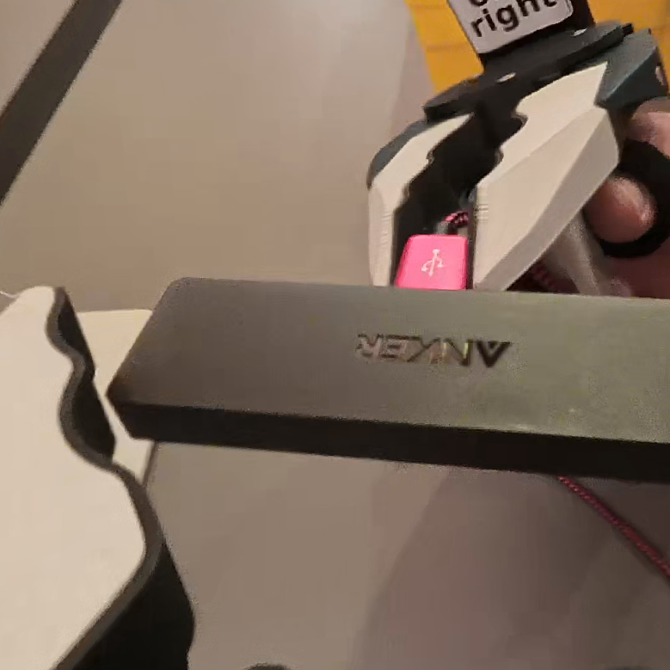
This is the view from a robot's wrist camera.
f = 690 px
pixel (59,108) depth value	53.1cm
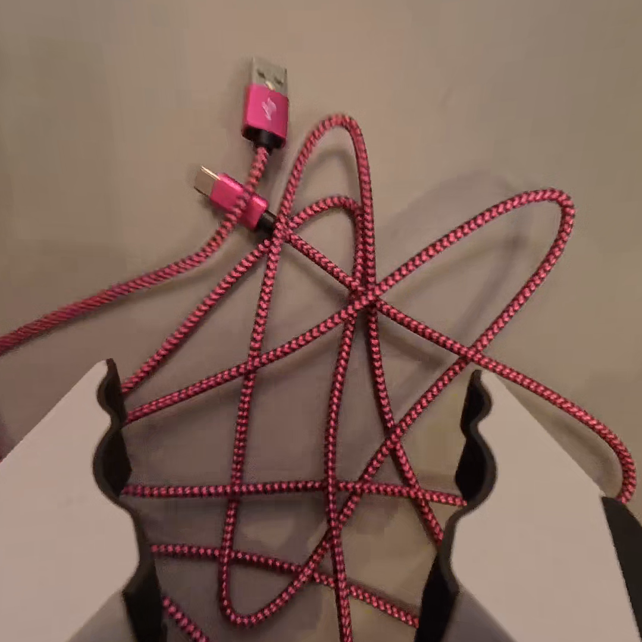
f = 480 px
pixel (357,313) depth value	16.4cm
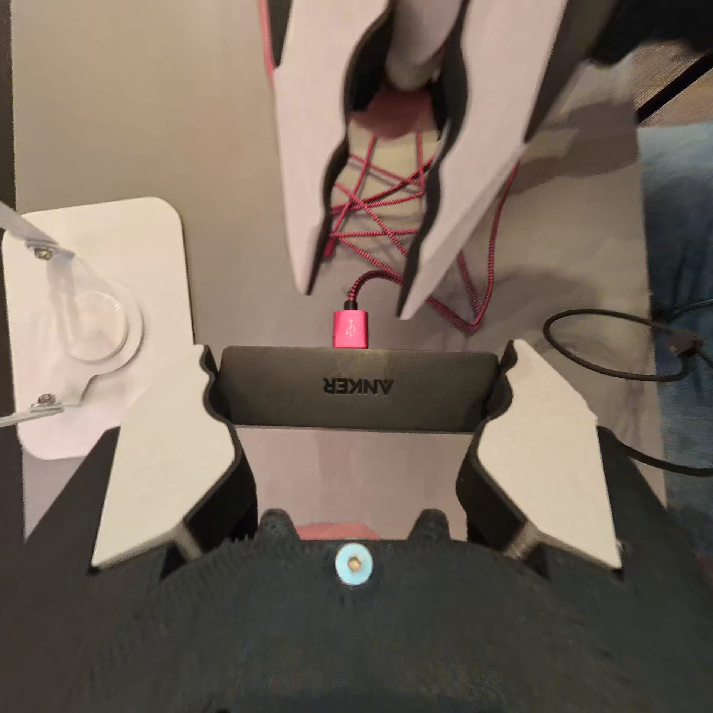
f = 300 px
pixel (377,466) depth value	26.8cm
